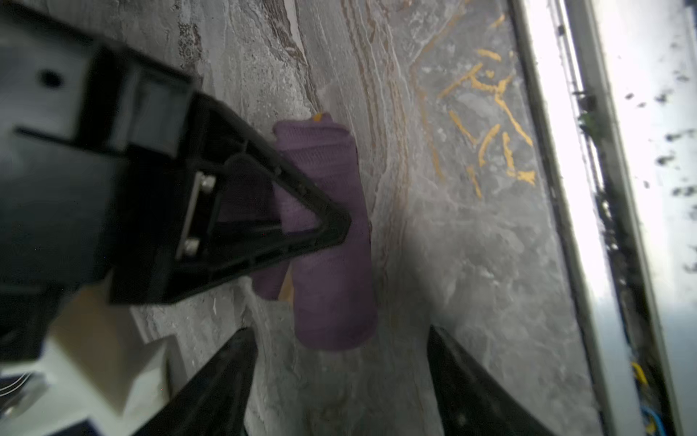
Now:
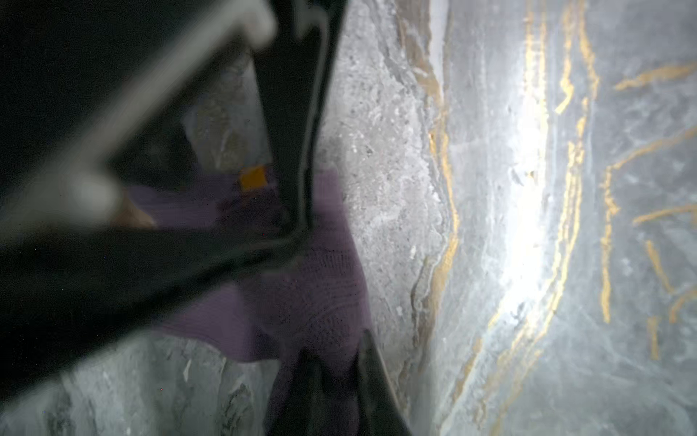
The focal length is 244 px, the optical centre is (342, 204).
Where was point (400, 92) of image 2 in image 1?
[282, 66]
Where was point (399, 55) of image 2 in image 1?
[276, 43]
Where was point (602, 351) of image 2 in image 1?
[445, 204]
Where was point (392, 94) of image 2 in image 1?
[279, 70]
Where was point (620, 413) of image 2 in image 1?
[470, 248]
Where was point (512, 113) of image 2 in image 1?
[345, 53]
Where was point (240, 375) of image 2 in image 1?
[244, 299]
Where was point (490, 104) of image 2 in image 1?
[332, 53]
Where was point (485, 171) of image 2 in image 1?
[342, 99]
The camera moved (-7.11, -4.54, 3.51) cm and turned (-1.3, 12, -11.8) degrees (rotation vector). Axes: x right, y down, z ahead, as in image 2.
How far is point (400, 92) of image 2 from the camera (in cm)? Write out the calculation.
In image 1: (282, 66)
Lens distortion: small, but non-square pixels can throw off triangulation
Estimated depth ≈ 9.9 cm
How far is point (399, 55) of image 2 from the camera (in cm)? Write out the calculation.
In image 1: (276, 43)
Lens distortion: small, but non-square pixels can throw off triangulation
Estimated depth ≈ 9.8 cm
